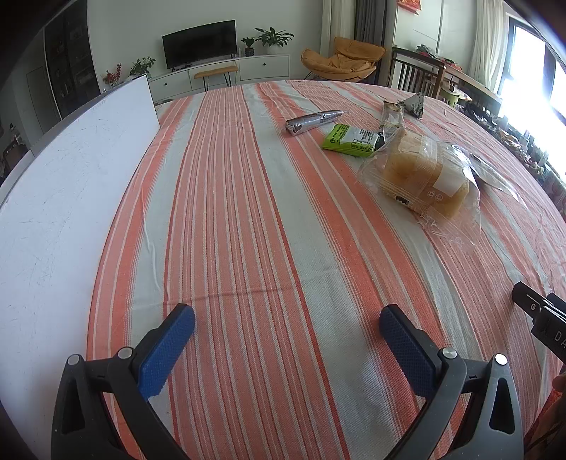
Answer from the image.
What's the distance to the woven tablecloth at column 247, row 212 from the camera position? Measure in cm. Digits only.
15.5

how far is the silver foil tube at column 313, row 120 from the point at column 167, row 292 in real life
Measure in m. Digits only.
0.232

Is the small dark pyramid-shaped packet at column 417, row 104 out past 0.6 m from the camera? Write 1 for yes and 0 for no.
0

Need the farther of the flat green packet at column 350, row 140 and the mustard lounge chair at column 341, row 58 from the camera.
mustard lounge chair

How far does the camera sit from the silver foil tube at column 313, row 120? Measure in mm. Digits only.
227

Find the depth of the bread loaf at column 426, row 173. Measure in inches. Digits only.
4.8

